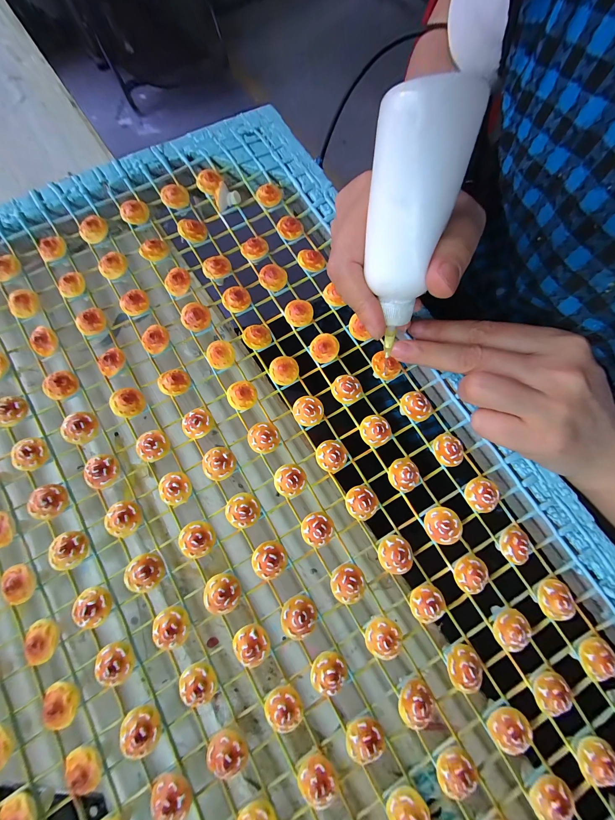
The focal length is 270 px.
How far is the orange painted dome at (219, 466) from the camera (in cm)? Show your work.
Opposite edges: (219, 446), (219, 481)
Physical size ≈ 2.2 cm
Size in pixels = 481 − 446 = 35 px
Distance = focal length × physical size / size in pixels = 270 × 2.2 / 35 = 17.0 cm
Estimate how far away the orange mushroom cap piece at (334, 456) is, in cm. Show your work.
Opposite edges: (332, 439), (332, 474)
Physical size ≈ 2.2 cm
Size in pixels = 474 − 439 = 35 px
Distance = focal length × physical size / size in pixels = 270 × 2.2 / 35 = 17.0 cm
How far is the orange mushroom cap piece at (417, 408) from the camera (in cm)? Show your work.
Opposite edges: (403, 394), (427, 418)
Physical size ≈ 2.2 cm
Size in pixels = √((427 − 403)² + (418 − 394)²) = 34 px
Distance = focal length × physical size / size in pixels = 270 × 2.2 / 34 = 17.5 cm
